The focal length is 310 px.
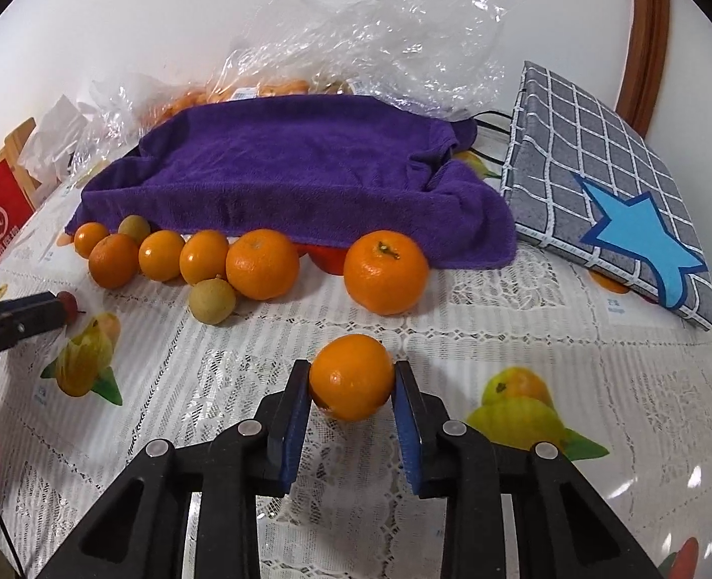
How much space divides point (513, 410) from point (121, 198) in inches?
11.98

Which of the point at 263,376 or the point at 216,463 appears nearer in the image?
the point at 216,463

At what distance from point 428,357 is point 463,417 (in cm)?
3.4

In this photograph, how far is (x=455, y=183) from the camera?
0.169m

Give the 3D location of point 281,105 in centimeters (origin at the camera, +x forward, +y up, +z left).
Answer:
(31.2, 21.7, 8.7)

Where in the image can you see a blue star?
(613, 200)

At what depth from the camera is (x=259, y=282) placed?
0.152m

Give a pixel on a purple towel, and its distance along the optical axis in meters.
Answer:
(296, 169), 0.248 meters

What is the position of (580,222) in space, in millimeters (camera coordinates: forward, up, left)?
(179, 49, -165)

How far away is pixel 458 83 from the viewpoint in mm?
274

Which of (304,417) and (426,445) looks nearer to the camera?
(426,445)

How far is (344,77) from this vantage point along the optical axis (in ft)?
1.073

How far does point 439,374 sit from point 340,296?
67 millimetres

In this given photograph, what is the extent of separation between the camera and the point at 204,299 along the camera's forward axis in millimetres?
145

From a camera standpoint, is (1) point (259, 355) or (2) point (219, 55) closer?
(1) point (259, 355)

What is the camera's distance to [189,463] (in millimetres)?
62

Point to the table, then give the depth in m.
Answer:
(522, 310), 0.159 m

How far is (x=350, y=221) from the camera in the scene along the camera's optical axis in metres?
0.180

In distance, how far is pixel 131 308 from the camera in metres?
0.162

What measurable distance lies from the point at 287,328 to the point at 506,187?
19.0cm
